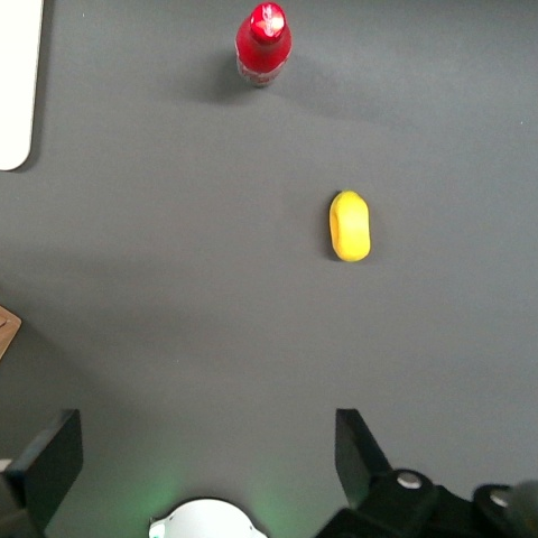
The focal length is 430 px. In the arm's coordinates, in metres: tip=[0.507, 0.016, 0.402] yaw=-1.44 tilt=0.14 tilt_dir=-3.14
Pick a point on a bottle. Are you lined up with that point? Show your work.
Bottle: pixel (262, 42)
Where the gripper would land: (229, 226)
Error right in the picture ≈ 0.033 m
Error up in the picture ≈ 0.174 m
Picture right, in the arm's axes = (cos(yaw), sin(yaw)) = (cos(-1.44), sin(-1.44)) = (0.130, -0.991)
Picture up, in the arm's axes = (-sin(yaw), cos(yaw)) = (0.991, 0.130)
Move = error right · picture right + error up · picture up = 0.033 · (0.130, -0.991) + 0.174 · (0.991, 0.130) = (0.177, -0.010) m
Goal = tip + move = (0.507, 0.016) + (0.177, -0.010) = (0.684, 0.006) m
Length of the move = √(0.177² + (-0.010)²) = 0.177 m
Lined up (within 0.02 m)? 0.177 ≥ 0.02, so no
